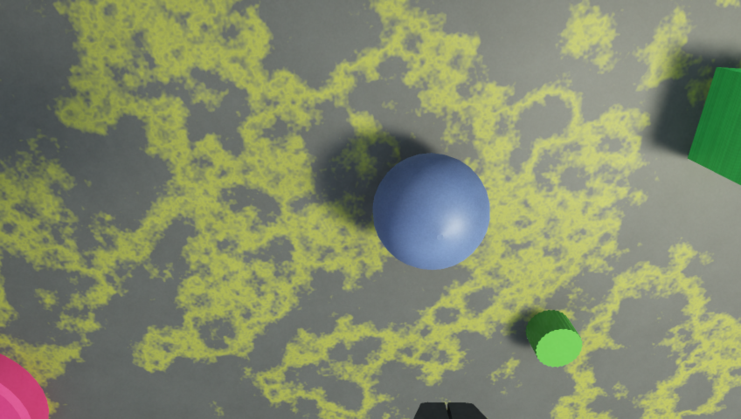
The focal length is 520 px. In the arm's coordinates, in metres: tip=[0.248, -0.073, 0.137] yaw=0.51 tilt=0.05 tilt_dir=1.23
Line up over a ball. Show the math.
Ball: at (431, 211)
Going straight down, the gripper lands at: (404, 232)
Gap right in the image ~ 0.011 m
Gap up in the image ~ 0.011 m
Image right, in the arm's axes = (cos(yaw), sin(yaw)) = (cos(0.51), sin(0.51)) = (0.873, 0.488)
Image up, in the arm's axes = (-sin(yaw), cos(yaw)) = (-0.488, 0.873)
Move = gap right * image right + gap up * image up = 0.011 * (0.873, 0.488) + 0.011 * (-0.488, 0.873) = (0.004, 0.015) m
Goal = tip + move = (0.248, -0.073) + (0.004, 0.015) = (0.252, -0.058) m
Length of the move = sqrt(0.004**2 + 0.015**2) = 0.016 m
Lined up already (within 0.02 m)? 0.016 < 0.02, so yes
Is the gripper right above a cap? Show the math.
Cap: at (553, 338)
Going straight down, the gripper lands at: (404, 232)
Gap right in the image ~ 0.092 m
Gap up in the image ~ -0.085 m
Image right, in the arm's axes = (cos(yaw), sin(yaw)) = (cos(0.51), sin(0.51)) = (0.873, 0.488)
Image up, in the arm's axes = (-sin(yaw), cos(yaw)) = (-0.488, 0.873)
Move = gap right * image right + gap up * image up = 0.092 * (0.873, 0.488) + (-0.085) * (-0.488, 0.873) = (0.122, -0.029) m
Goal = tip + move = (0.248, -0.073) + (0.122, -0.029) = (0.370, -0.102) m
Length of the move = sqrt(0.122**2 + (-0.029)**2) = 0.125 m
Lined up (within 0.02 m)? 0.125 >= 0.02, so no
